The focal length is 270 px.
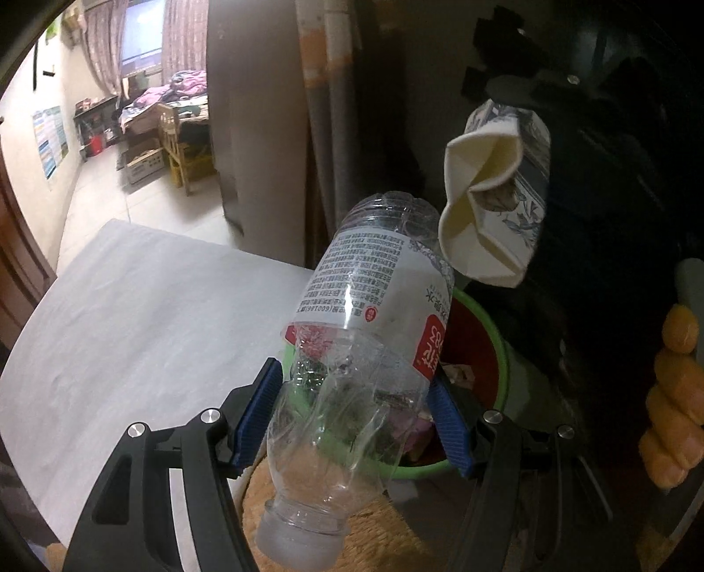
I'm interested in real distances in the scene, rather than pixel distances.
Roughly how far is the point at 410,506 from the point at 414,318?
0.705 feet

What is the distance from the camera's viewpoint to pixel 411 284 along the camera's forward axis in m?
0.105

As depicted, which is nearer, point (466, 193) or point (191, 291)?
point (466, 193)

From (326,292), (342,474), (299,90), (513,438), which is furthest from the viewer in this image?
(299,90)

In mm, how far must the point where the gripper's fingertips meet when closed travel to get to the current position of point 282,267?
265

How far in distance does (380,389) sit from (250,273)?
1.008 feet

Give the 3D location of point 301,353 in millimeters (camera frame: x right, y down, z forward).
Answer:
(-19, 21, 100)

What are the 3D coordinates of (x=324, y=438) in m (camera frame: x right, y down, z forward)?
(-0.009, 0.049, 0.084)

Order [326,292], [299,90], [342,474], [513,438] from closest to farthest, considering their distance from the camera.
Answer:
[513,438] < [342,474] < [326,292] < [299,90]

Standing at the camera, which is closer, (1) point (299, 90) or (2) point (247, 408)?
(2) point (247, 408)

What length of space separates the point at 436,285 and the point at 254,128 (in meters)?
0.472

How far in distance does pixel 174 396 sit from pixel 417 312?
27.1 centimetres

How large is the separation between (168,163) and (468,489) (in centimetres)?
218.8

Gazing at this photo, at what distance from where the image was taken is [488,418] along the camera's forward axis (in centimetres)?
7.1

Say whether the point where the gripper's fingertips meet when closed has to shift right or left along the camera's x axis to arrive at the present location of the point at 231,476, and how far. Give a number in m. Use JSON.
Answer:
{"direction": "left", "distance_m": 0.033}

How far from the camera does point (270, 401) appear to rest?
9.5 cm

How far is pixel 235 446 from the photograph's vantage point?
0.063m

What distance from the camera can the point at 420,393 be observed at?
0.316 ft

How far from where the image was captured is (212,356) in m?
0.271

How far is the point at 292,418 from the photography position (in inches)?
3.60

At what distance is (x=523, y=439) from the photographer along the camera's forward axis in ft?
0.208

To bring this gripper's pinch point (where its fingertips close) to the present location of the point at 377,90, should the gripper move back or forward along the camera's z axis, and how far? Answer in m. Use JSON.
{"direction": "forward", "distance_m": 0.083}

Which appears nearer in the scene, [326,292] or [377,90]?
[326,292]

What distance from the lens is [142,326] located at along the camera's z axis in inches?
10.87

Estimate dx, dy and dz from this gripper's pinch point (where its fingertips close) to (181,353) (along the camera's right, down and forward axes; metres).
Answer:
(-0.197, 0.031, 0.135)

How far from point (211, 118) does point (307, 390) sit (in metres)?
1.132

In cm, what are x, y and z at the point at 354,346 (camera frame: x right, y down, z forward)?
(0.1, 1.7, 9.4)
